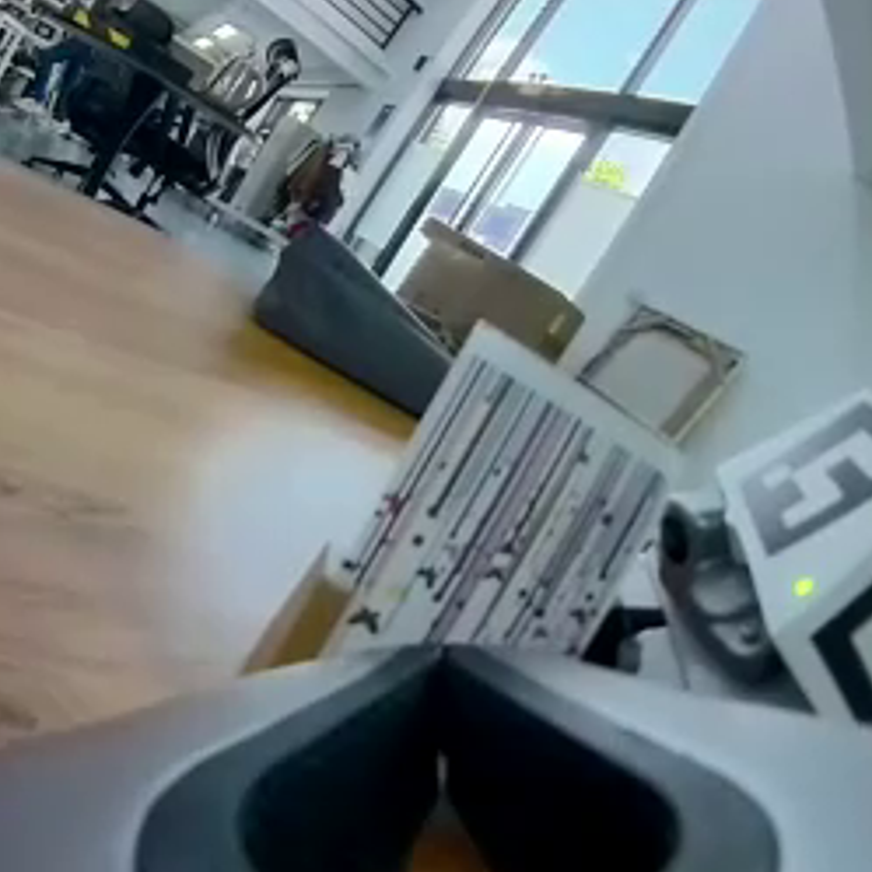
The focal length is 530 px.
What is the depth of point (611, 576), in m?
0.157
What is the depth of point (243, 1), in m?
4.999
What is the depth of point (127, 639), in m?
0.149
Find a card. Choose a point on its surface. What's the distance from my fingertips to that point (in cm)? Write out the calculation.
Where the fingertips would meet: pixel (460, 628), depth ≈ 11.0 cm
Card: pixel (502, 506), depth ≈ 16.1 cm
Ahead = object depth − fingertip depth = 16.1 − 11.0 = 5.1 cm
Right of the fingertips ≈ 1.6 cm
Down from the fingertips ≈ -1.6 cm
Total distance = √(ahead² + right² + down²) = √(5.1² + 1.6² + (-1.6)²) = 5.6 cm
